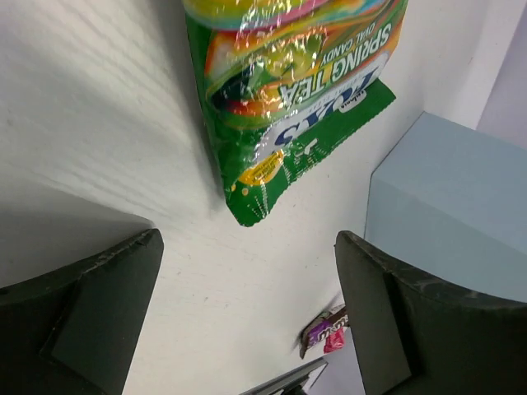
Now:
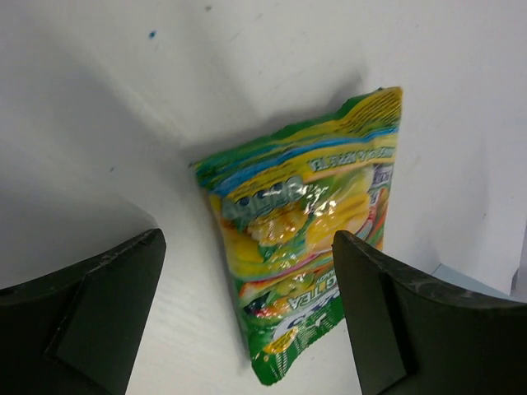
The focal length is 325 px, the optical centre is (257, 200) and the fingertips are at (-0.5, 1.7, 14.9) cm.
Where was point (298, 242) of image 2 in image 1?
out of view
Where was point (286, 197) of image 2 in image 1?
out of view
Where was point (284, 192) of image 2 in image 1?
out of view
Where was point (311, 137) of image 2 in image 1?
out of view
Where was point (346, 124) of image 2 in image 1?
out of view
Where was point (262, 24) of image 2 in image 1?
out of view
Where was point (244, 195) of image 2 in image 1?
out of view
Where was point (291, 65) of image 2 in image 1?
out of view
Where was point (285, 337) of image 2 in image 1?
[270, 163]
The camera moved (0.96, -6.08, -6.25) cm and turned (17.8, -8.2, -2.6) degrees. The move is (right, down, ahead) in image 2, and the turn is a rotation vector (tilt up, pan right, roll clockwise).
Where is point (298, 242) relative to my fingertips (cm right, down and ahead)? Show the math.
Match in image 1: out of view, so can't triangulate
Depth by eye ≈ 16.4 cm
Right of the camera = (x - centre x) · depth / focal length = (298 - 257) · 16.4 / 325 = 2.1 cm
Down from the camera = (y - centre y) · depth / focal length = (242 - 200) · 16.4 / 325 = 2.1 cm
From the fingertips = (right, down, depth) - fingertips = (2.1, 2.1, 16.4) - (-0.5, 1.7, 14.9) = (2.6, 0.4, 1.5) cm
Is that point where the fingertips would close? maybe
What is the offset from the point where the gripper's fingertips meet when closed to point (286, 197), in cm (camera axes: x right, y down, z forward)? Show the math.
Match in image 1: out of view, so can't triangulate
Depth by eye ≈ 15.0 cm
Right of the camera = (x - centre x) · depth / focal length = (286 - 257) · 15.0 / 325 = 1.3 cm
Down from the camera = (y - centre y) · depth / focal length = (197 - 200) · 15.0 / 325 = -0.1 cm
From the fingertips = (right, down, depth) - fingertips = (1.3, -0.1, 15.0) - (-0.5, 1.7, 14.9) = (1.8, -1.8, 0.1) cm
Is that point where the fingertips would close? maybe
